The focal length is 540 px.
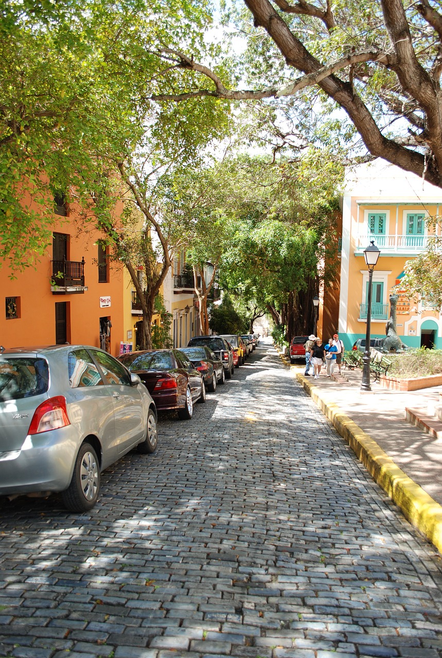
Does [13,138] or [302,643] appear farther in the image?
[13,138]

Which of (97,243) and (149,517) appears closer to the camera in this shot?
(149,517)

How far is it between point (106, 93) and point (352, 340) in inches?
919

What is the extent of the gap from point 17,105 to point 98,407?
17.2ft

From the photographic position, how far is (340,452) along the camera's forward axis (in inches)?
326

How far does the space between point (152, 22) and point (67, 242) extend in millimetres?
8022

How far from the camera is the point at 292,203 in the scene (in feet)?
67.9

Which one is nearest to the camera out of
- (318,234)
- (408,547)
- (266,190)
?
(408,547)

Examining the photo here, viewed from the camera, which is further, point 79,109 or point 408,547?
point 79,109

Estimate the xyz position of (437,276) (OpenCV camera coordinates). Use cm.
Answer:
(528, -128, 1329)

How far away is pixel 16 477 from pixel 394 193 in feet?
92.1

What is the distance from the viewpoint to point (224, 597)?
354cm

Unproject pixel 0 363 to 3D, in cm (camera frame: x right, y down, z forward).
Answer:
(-211, 33, 521)

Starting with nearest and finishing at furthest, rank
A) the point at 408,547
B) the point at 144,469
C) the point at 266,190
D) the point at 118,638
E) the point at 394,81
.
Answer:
the point at 118,638, the point at 408,547, the point at 144,469, the point at 394,81, the point at 266,190

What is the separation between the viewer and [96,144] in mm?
8656

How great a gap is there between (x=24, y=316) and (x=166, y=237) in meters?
5.91

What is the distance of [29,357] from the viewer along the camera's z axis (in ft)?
17.1

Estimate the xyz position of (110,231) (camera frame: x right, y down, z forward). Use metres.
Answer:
(-2.03, -1.80, 10.05)

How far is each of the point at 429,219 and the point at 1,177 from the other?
9106mm

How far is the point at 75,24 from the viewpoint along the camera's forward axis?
940 centimetres

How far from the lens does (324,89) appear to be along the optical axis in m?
7.32

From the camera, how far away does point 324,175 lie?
9.87m

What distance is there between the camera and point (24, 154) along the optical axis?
8273 millimetres
